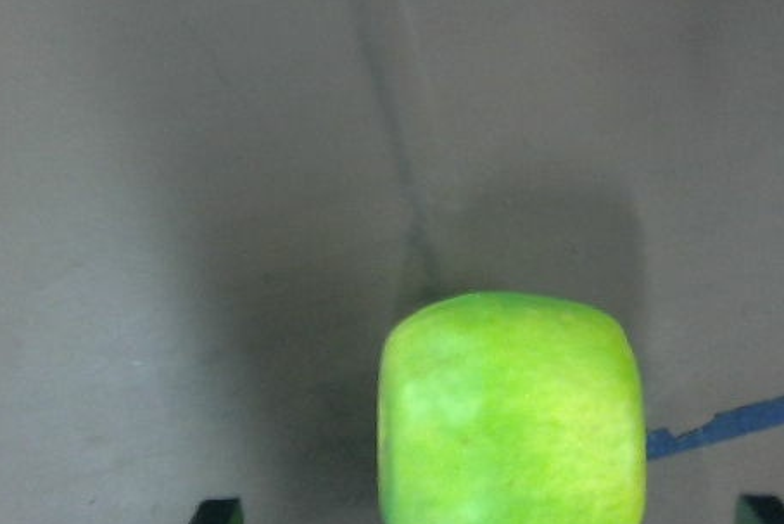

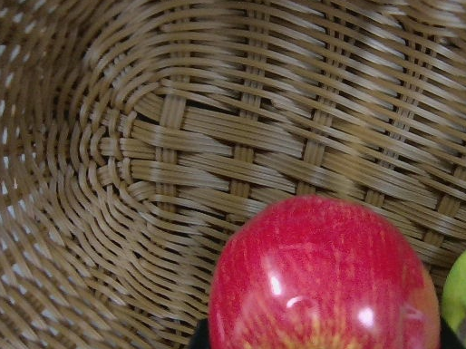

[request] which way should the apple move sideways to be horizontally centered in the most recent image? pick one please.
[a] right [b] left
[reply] b
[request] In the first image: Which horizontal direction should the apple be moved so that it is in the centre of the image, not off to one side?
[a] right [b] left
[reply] b
